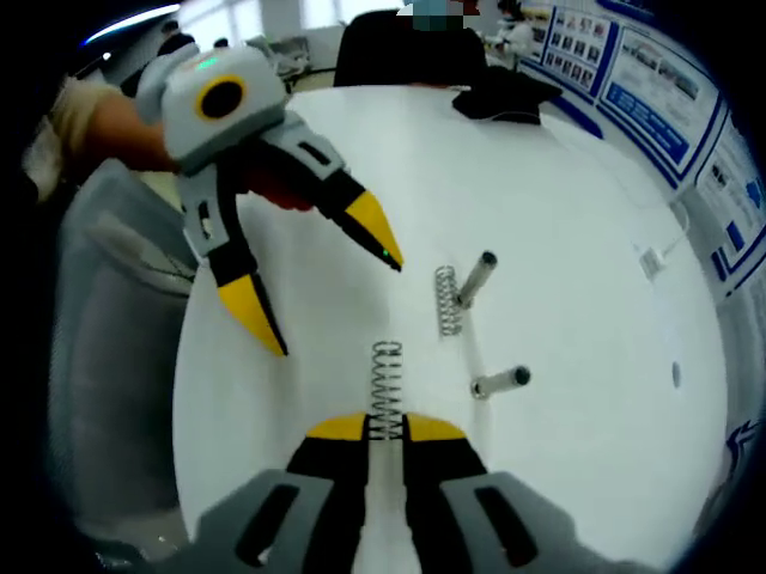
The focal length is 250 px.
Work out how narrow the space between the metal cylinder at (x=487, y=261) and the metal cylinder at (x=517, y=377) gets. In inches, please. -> 2.1 in
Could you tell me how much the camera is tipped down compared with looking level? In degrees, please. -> 61°
